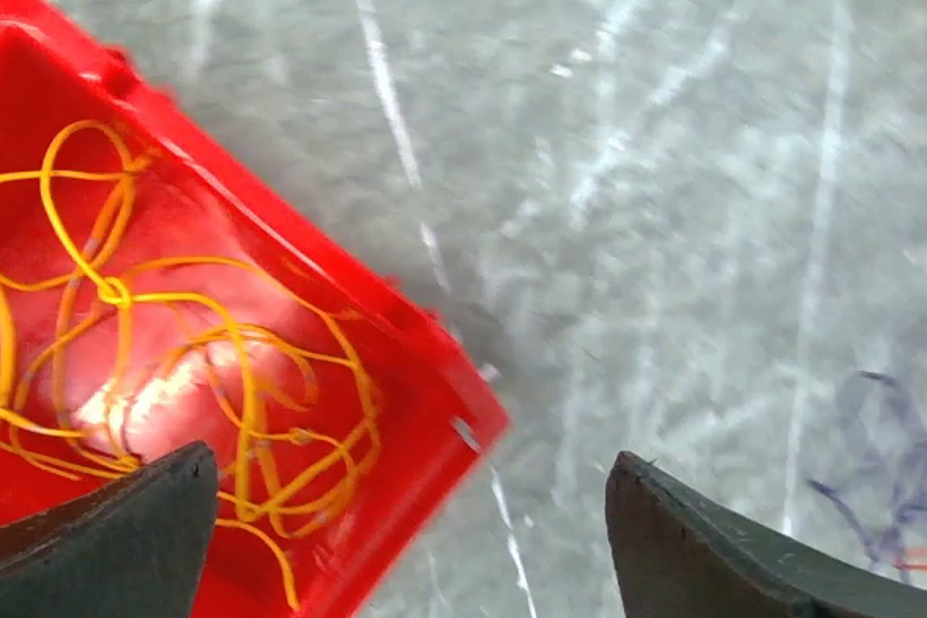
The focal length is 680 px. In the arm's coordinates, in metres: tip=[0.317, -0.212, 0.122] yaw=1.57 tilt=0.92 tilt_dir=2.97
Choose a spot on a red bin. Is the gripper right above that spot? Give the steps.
Red bin: at (396, 338)
Spot straight below the gripper: (362, 432)
Gap right in the picture ≈ 0.001 m
Gap up in the picture ≈ 0.029 m
Picture right, in the arm's axes = (cos(yaw), sin(yaw)) = (cos(1.57), sin(1.57)) = (0.001, 1.000)
Picture up, in the arm's axes = (-sin(yaw), cos(yaw)) = (-1.000, 0.001)
Move = gap right × picture right + gap up × picture up = 0.001 × (0.001, 1.000) + 0.029 × (-1.000, 0.001) = (-0.029, 0.001) m
Target = tip + move = (0.317, -0.212) + (-0.029, 0.001) = (0.288, -0.211) m
Distance to move = √((-0.029)² + 0.001²) = 0.029 m
Lined up (within 0.02 m)? 0.029 ≥ 0.02, so no
